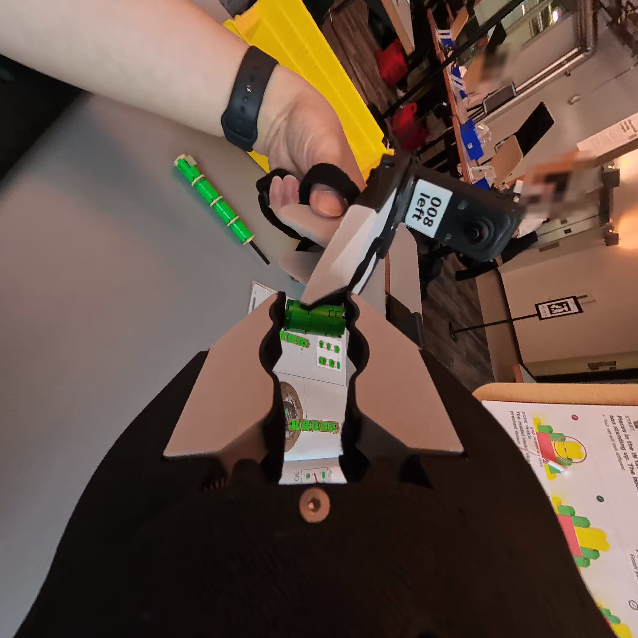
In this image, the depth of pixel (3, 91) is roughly 18 cm.
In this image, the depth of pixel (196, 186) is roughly 28 cm.
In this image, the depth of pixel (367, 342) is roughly 10 cm.
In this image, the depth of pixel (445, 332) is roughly 299 cm.
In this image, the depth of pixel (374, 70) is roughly 341 cm.
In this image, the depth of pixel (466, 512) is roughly 5 cm.
